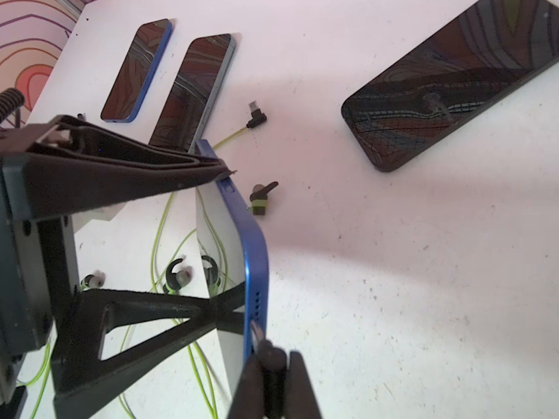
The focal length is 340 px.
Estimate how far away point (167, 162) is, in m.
0.16
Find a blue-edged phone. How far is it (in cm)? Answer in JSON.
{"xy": [149, 42], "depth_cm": 47.5}
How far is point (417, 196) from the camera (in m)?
0.23
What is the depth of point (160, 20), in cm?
48.3
